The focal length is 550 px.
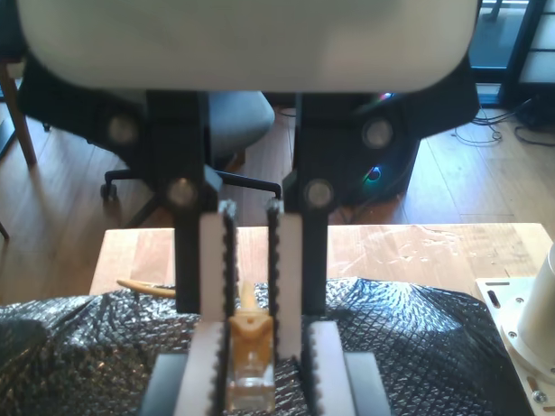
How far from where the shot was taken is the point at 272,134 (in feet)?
7.34

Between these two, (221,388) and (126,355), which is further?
(126,355)

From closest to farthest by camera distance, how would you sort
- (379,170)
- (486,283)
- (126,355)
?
(126,355), (486,283), (379,170)

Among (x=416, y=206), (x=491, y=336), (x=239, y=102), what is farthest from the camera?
(x=416, y=206)

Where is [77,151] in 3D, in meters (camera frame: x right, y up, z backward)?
(-0.776, 0.220, -2.145)

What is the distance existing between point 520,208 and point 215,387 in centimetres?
205.2

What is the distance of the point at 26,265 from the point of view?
169.1 cm

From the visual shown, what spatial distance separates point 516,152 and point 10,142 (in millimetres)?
2013

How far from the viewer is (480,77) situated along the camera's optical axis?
8.471 feet

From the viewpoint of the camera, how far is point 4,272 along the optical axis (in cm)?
166.7

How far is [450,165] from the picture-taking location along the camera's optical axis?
7.034ft

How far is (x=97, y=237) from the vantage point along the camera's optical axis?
1.79m

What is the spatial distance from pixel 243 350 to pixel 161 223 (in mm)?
1698

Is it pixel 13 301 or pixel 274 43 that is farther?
pixel 13 301

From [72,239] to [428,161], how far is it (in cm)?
133.8

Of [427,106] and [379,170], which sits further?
[379,170]

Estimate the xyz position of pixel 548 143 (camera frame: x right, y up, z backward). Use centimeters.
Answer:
(111.1, 26.3, -228.3)

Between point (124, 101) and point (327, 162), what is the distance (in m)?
0.04

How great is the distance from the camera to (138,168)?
0.12 m

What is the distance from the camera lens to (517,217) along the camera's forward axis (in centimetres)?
192.8

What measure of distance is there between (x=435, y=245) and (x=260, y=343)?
0.64m

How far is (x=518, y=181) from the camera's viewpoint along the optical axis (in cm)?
208.5

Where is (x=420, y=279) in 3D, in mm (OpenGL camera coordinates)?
(177, -88, -681)
